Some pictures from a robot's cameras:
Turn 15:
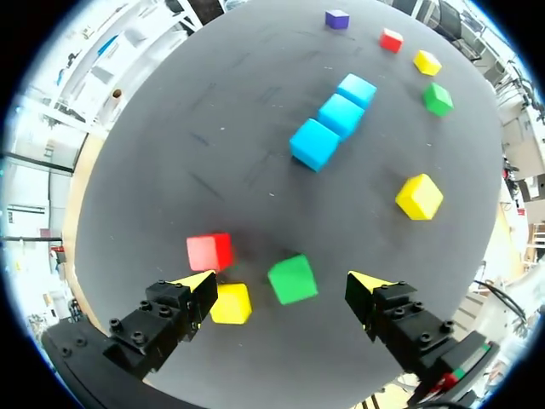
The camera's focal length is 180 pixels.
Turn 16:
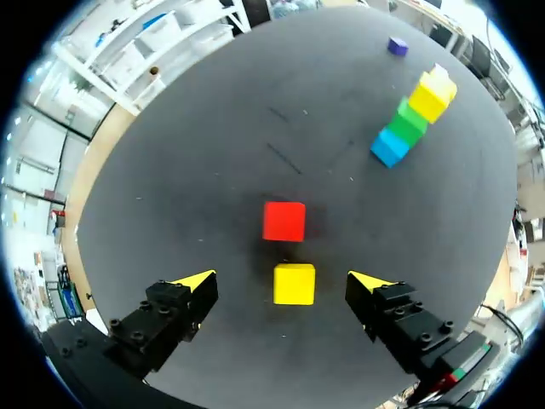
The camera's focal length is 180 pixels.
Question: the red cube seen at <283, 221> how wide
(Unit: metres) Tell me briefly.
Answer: roughly 0.032 m

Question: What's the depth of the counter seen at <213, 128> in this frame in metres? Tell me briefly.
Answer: Estimated at 0.199 m.

